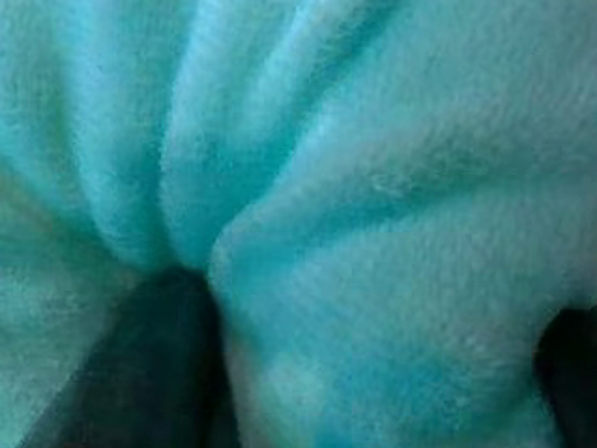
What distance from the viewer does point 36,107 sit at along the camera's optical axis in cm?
8.5

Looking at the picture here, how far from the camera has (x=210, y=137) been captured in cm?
8.1

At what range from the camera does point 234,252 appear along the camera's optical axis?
0.084 m

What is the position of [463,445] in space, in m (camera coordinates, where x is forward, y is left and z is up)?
(0.071, -0.015, -0.021)

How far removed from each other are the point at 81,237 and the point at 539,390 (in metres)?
0.055

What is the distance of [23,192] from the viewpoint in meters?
0.091

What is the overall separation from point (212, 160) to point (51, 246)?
24 mm

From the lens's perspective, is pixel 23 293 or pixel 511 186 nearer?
pixel 511 186

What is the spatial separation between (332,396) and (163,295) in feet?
0.078

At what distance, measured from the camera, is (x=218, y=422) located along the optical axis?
0.283ft

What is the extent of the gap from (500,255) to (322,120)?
0.021 metres

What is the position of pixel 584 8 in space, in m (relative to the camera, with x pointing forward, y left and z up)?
(0.069, -0.026, 0.019)

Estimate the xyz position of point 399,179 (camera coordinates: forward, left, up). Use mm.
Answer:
(71, -9, 4)

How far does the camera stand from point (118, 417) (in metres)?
0.068

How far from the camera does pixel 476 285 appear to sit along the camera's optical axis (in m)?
0.071

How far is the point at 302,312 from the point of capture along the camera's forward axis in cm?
7.7

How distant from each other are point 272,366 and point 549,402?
0.028 metres

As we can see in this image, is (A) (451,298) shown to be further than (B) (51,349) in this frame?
No

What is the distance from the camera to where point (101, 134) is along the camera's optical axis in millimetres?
85

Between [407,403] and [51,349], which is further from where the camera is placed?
[51,349]
